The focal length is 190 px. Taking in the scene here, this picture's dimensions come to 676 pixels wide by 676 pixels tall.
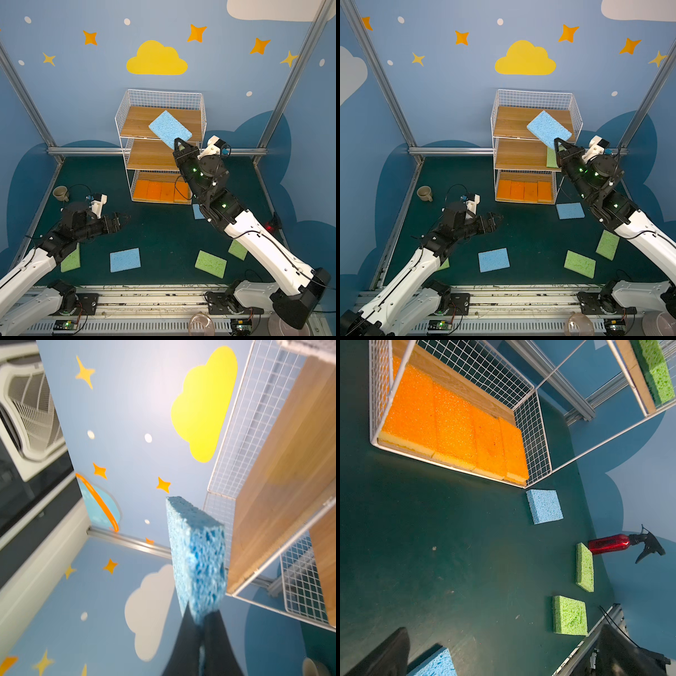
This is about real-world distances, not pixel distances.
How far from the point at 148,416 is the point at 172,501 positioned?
397mm

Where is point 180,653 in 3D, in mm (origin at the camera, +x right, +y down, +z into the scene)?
(5, 45, 67)

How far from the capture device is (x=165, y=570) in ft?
2.782

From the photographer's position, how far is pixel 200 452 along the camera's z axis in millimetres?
497

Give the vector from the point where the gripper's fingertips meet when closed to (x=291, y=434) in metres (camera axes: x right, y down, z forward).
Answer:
(0.127, -0.122, 0.095)

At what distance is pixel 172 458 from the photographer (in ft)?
1.764

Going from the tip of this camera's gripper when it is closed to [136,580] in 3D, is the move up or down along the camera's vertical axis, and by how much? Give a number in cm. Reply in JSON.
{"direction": "down", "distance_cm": 22.8}

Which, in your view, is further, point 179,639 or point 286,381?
point 286,381

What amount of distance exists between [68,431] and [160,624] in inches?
26.40

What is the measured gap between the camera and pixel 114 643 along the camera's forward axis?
2.270ft

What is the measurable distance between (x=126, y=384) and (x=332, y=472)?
1.516 feet

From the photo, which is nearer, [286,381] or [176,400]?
[286,381]

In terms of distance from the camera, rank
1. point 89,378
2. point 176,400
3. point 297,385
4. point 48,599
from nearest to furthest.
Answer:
point 297,385
point 176,400
point 89,378
point 48,599

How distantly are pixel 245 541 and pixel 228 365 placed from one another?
1.079ft

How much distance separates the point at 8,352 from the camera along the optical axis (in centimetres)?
135.5

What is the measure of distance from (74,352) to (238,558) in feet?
1.724

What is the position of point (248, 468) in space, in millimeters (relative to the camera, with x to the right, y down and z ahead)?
(220, -101, 478)

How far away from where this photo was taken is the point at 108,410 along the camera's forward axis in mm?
500

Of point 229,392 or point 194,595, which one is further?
point 229,392

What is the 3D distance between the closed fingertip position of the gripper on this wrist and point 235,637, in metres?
0.771

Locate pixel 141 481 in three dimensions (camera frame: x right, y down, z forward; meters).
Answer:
(-0.082, -0.085, 0.631)

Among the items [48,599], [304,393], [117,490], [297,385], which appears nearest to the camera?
[304,393]

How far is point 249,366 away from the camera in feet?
1.107

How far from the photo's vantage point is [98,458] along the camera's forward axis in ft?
2.038

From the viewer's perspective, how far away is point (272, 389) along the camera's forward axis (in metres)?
0.347

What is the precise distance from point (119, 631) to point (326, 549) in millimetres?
682

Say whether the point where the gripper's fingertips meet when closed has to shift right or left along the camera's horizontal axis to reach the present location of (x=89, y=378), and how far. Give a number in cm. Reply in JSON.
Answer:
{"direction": "left", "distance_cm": 19.6}
